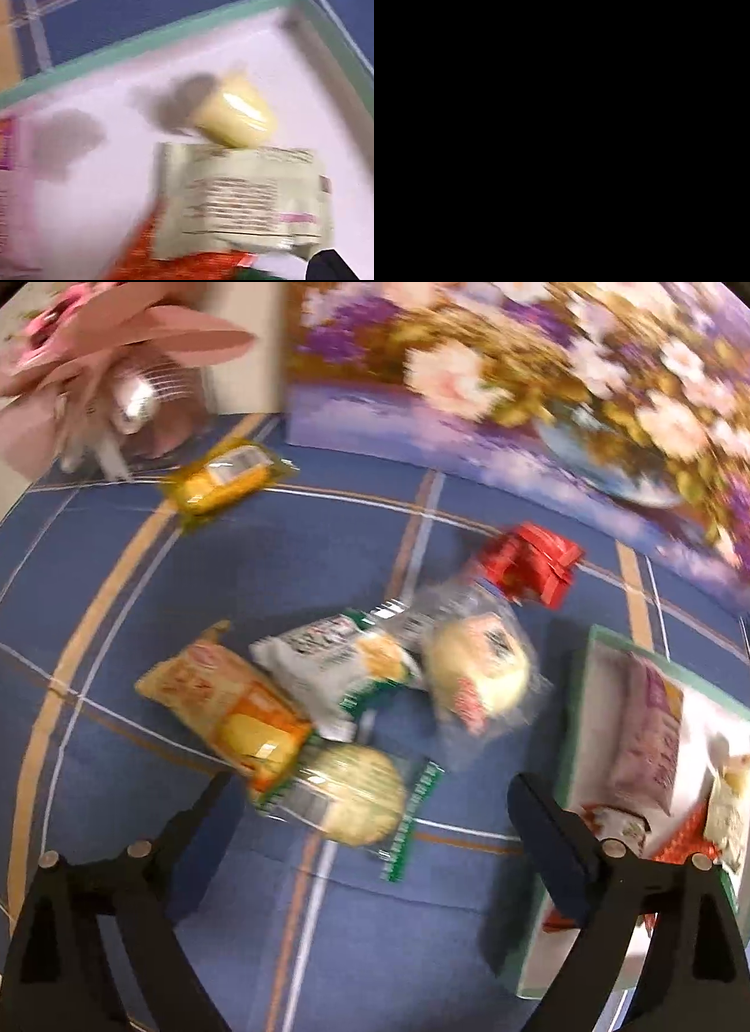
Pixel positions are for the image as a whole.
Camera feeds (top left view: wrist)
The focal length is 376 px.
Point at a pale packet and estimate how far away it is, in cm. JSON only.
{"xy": [245, 199], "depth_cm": 17.1}
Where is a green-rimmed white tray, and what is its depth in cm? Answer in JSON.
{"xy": [354, 143], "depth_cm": 19.3}
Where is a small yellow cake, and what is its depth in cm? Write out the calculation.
Location: (236, 107)
Opposite edges: (218, 144), (257, 90)
Apparent size = sqrt((257 - 218)^2 + (144 - 90)^2) = 67 px
Physical size: about 3.5 cm
Distance = focal length * physical size / apparent size = 376 * 3.5 / 67 = 19.6 cm
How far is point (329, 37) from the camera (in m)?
0.200
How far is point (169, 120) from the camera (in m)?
0.221
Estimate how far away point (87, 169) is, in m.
0.218
